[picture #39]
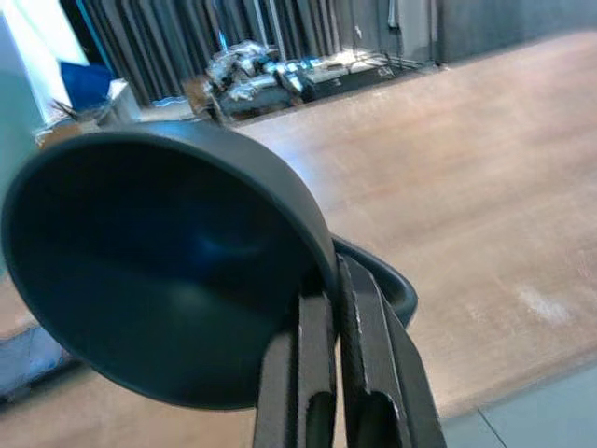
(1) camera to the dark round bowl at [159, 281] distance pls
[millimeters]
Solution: about 126 mm
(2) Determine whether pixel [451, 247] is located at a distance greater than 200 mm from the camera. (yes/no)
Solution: yes
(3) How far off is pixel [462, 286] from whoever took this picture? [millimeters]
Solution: about 253 mm
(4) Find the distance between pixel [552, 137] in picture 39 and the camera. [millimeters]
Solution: about 410 mm
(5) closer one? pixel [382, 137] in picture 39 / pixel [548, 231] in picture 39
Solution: pixel [548, 231] in picture 39
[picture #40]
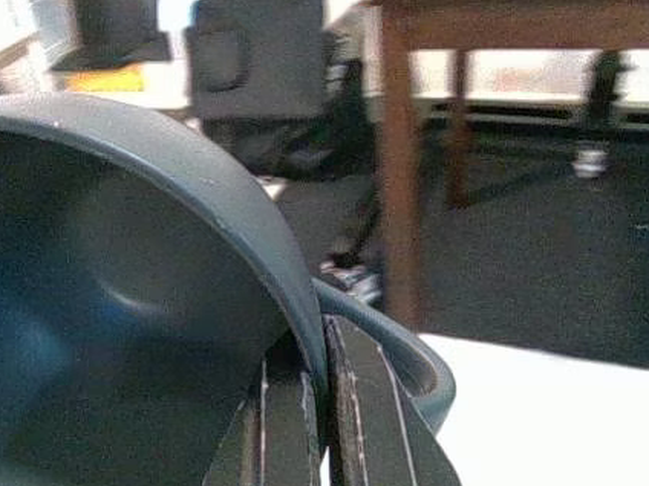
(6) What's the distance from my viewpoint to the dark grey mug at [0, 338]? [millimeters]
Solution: about 127 mm
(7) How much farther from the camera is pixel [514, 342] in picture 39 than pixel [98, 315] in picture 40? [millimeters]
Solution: 71 mm
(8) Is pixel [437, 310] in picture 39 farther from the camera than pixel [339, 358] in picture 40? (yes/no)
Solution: yes
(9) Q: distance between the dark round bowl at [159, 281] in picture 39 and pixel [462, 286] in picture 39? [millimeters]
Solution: about 201 mm
